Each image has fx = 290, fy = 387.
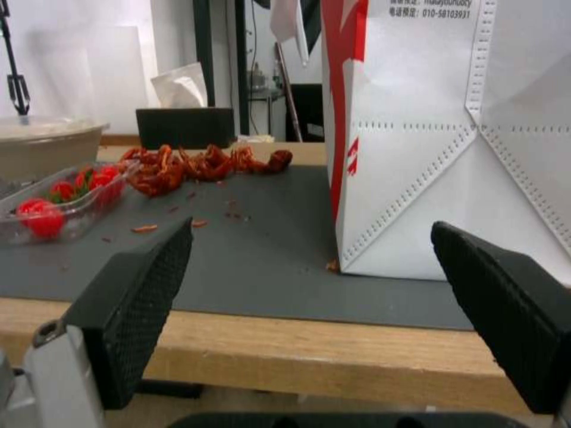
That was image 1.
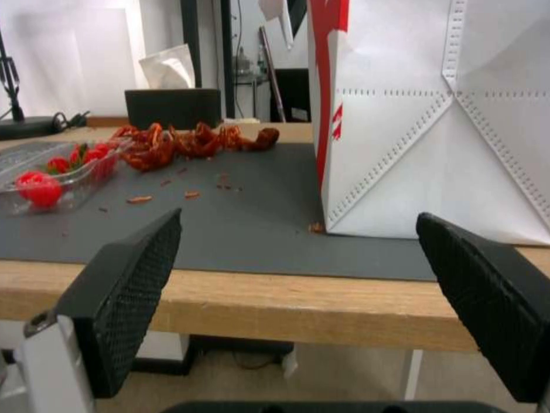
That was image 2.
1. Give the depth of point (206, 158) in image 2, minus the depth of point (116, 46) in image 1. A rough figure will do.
-26 cm
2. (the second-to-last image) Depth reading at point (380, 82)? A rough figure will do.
approx. 20 cm
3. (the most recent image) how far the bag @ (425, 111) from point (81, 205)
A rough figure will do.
approx. 37 cm
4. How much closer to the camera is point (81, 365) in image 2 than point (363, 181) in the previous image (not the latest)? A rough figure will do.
15 cm
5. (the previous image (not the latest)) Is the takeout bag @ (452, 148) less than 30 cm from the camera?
yes
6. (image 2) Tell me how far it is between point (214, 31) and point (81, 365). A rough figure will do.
approx. 121 cm
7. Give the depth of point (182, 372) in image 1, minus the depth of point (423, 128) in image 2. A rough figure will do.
-5 cm
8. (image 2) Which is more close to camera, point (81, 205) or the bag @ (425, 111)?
the bag @ (425, 111)
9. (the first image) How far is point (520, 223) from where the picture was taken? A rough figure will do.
approx. 21 cm
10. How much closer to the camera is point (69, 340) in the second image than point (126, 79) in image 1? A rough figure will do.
71 cm
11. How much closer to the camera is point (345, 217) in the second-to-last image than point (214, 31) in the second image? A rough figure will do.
89 cm
